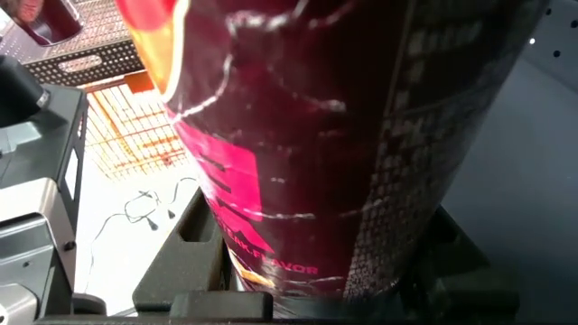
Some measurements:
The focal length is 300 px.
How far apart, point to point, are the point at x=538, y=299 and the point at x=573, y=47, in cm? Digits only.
19.6
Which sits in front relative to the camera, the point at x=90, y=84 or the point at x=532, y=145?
point at x=532, y=145
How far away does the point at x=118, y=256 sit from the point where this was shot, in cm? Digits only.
115.7
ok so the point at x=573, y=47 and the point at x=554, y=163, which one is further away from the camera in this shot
point at x=573, y=47
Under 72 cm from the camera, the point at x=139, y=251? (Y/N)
N
